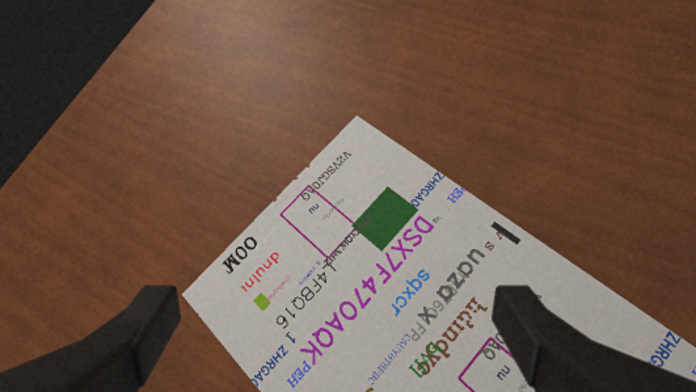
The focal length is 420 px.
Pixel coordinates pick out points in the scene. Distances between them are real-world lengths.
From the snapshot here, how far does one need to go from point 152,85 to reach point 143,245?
0.177m

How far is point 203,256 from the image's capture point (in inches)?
13.52

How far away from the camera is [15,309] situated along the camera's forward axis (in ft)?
1.162

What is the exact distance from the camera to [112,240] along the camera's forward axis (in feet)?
1.195

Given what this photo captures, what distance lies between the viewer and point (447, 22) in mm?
394

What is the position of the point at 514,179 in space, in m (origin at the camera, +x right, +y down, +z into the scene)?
(0.127, -0.013, 0.324)

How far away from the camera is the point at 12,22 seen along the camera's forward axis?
1962 mm

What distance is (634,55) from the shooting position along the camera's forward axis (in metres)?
0.347

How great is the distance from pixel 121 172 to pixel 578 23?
0.438 meters

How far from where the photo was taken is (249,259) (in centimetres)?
33.5

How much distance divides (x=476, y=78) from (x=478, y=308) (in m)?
0.195

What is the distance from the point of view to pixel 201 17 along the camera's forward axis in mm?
457

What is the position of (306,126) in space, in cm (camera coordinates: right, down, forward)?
(-3.8, -6.3, 37.6)

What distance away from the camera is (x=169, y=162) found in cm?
38.7

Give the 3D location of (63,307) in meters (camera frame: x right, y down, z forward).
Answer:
(-0.240, 0.094, 0.347)

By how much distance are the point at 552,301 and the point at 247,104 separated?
0.996 ft

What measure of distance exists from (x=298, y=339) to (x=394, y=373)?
0.072m
